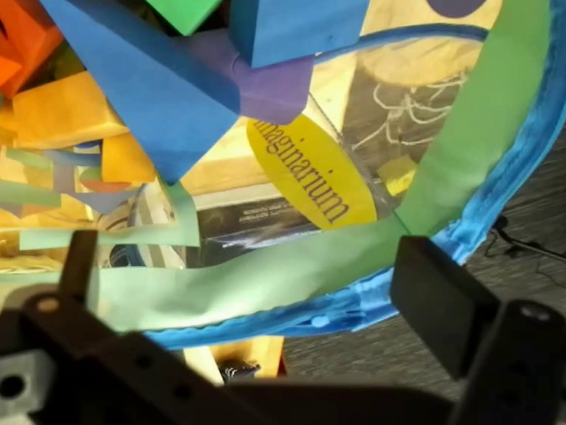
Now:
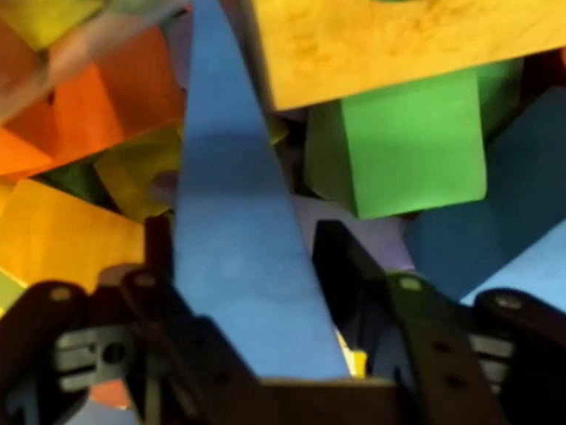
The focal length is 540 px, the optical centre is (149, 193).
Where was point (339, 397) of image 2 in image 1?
on the gripper
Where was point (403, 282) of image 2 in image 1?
on the gripper
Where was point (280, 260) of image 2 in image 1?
[148, 68]
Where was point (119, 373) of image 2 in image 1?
on the gripper
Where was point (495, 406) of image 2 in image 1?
on the gripper
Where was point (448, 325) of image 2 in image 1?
on the gripper
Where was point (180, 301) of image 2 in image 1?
on the gripper
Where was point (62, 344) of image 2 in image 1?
on the gripper
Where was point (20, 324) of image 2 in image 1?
on the gripper
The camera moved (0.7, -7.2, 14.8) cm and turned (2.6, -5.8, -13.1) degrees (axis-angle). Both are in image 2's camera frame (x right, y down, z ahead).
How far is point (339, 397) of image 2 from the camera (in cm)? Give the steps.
In image 1: it moves with the camera, so can't triangulate
Estimated depth ≈ 9.1 cm
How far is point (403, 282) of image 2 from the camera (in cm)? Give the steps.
In image 1: it moves with the camera, so can't triangulate
Estimated depth ≈ 12.5 cm
